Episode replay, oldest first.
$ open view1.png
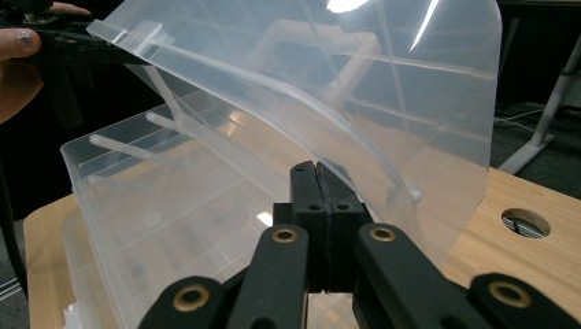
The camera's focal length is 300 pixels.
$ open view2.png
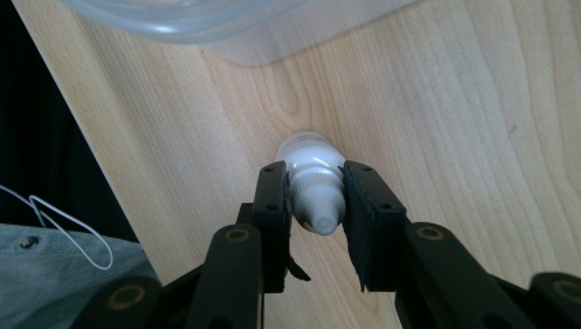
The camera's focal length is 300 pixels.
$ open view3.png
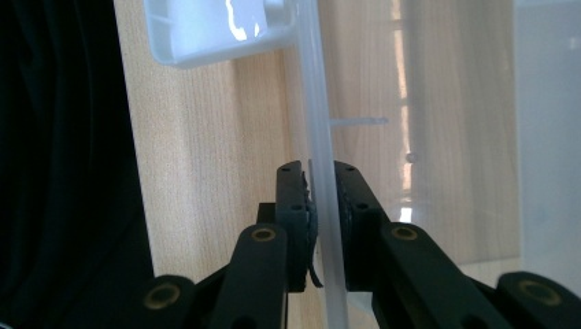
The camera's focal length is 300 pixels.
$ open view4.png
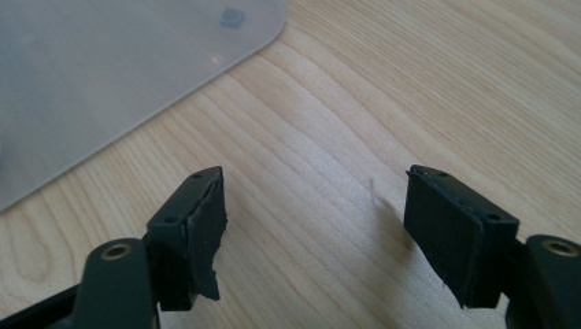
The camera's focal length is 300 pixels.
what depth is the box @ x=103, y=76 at 0.13 m
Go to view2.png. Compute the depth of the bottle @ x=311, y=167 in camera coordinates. 0.10 m
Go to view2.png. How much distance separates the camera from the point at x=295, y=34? 0.15 m
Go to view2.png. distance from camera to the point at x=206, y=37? 0.06 m
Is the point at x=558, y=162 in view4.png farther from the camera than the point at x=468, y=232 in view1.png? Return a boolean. false
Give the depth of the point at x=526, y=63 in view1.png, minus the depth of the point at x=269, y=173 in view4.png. 1.55 m
